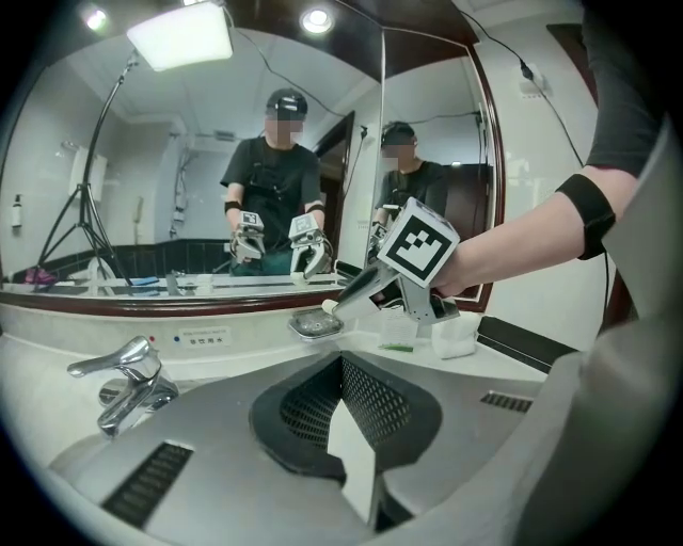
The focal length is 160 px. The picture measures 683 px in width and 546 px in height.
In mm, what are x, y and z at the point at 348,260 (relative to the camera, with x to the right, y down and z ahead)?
(61, -67, 976)

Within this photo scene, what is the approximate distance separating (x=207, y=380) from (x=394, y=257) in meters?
0.360

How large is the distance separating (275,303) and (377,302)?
7.97 inches

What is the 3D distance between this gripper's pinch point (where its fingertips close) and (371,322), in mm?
343

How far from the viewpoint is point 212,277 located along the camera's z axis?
721 mm

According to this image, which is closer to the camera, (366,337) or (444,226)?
(444,226)

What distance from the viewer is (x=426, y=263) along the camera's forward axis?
15.6cm

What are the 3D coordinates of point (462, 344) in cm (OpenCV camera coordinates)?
(33.2, 19.7, 34.6)

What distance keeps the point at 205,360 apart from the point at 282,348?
16.7 centimetres

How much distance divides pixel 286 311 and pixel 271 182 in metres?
0.728

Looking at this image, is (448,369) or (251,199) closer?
(448,369)

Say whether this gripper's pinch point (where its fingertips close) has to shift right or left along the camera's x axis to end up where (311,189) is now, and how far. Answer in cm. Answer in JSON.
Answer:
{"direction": "left", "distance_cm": 14.6}

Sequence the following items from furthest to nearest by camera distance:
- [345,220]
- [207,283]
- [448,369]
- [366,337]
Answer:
[345,220] → [207,283] → [366,337] → [448,369]

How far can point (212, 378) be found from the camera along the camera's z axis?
21.4 centimetres

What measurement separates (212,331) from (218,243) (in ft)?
7.333

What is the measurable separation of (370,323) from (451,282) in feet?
0.920

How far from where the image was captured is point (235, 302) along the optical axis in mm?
267

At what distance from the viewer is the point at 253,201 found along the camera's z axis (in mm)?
737

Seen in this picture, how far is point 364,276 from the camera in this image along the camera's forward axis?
0.881 feet

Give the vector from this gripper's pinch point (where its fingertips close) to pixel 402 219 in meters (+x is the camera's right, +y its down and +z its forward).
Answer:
(0.057, -0.106, 0.041)

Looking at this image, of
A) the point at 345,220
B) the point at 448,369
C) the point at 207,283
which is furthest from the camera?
the point at 345,220

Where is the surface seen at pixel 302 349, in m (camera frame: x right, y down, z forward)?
(-0.083, 0.180, 0.347)

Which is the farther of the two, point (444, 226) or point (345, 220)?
point (345, 220)

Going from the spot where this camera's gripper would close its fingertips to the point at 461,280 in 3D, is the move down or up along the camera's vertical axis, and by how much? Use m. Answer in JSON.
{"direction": "up", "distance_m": 0.041}

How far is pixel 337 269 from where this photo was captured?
3.470 ft

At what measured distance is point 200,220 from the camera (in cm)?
168.2

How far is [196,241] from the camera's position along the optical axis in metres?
1.734
